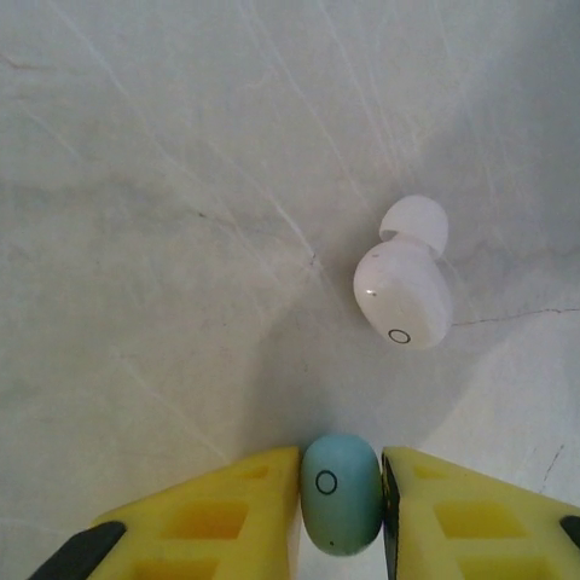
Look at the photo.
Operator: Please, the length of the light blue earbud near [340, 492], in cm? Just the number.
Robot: 2.1
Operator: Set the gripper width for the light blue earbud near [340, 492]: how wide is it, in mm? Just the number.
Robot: 15
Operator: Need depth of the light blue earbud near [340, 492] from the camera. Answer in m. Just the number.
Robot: 0.082
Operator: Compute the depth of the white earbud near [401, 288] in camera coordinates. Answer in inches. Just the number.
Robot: 3.1
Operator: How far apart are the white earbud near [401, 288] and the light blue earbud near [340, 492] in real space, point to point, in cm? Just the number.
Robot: 3.7
